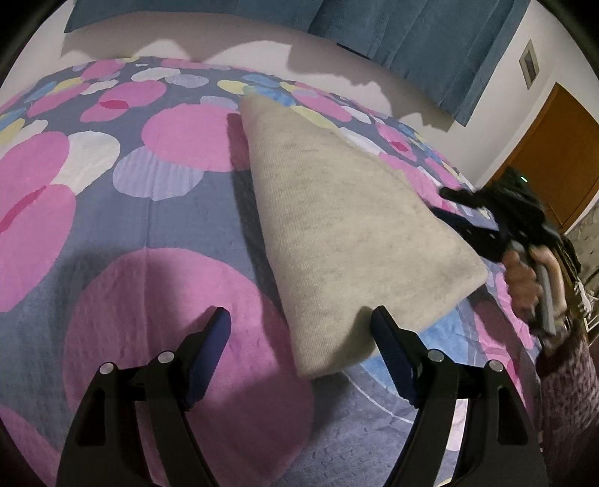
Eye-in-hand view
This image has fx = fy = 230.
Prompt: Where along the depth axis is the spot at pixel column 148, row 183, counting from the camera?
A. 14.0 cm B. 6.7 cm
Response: A

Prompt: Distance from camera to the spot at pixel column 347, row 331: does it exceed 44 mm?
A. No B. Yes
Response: B

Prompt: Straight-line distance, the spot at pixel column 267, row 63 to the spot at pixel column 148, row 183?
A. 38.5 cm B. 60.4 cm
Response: B

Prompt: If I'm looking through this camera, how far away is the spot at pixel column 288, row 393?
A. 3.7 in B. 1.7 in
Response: A

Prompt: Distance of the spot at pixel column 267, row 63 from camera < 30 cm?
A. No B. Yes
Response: A

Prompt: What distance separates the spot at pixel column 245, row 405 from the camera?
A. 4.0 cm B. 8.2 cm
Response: B

